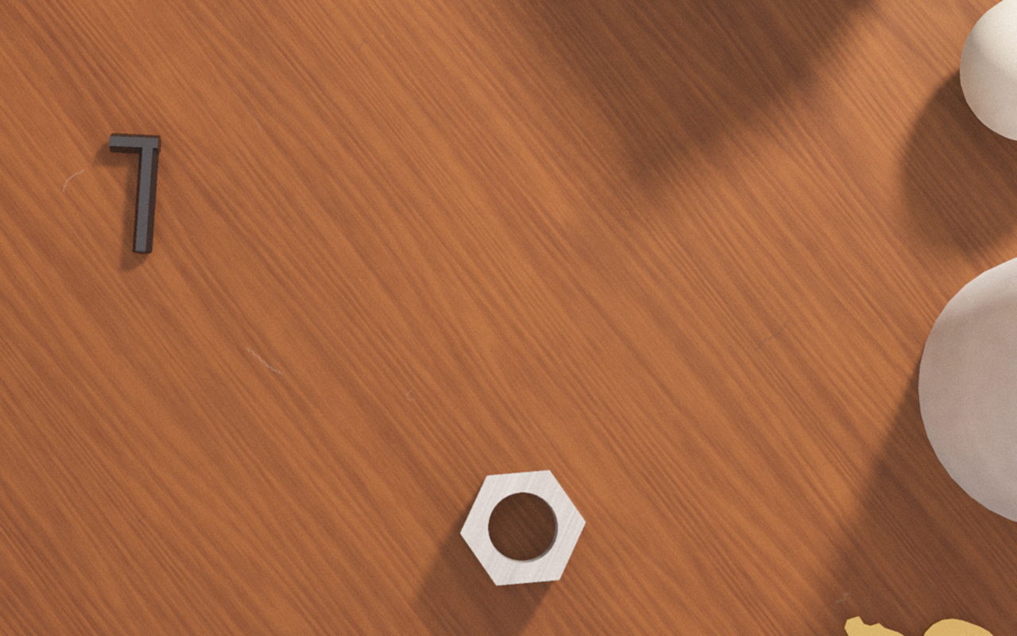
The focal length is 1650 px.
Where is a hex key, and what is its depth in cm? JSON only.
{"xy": [144, 184], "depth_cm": 50.6}
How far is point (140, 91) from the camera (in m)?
0.514
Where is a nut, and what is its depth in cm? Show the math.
Pixel: (557, 548)
Opposite edges: (496, 584), (548, 470)
Apparent size = sqrt((548 - 496)**2 + (584 - 470)**2) = 125 px
Real size ~ 3.7 cm
Distance from the camera = focal length * real size / apparent size = 1650 * 3.7 / 125 = 48.8 cm
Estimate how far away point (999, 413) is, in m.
0.436
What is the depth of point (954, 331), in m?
0.481
